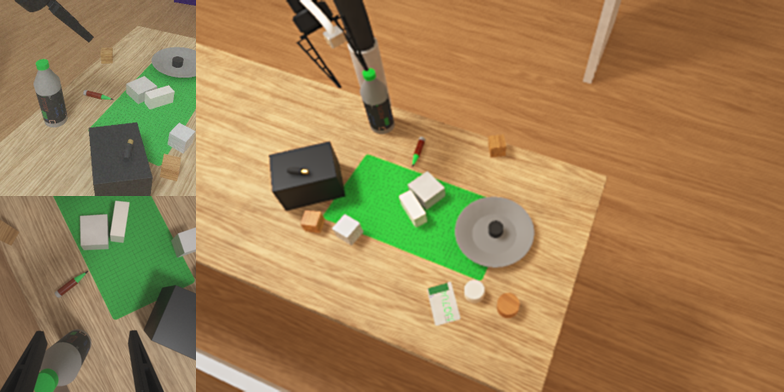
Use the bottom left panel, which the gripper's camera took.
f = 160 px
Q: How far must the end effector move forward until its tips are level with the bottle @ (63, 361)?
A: 5.7 cm
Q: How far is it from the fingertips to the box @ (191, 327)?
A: 24.1 cm
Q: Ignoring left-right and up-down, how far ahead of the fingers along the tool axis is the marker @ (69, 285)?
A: 24.1 cm
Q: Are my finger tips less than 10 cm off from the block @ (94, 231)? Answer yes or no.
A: No
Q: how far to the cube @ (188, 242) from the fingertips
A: 31.6 cm
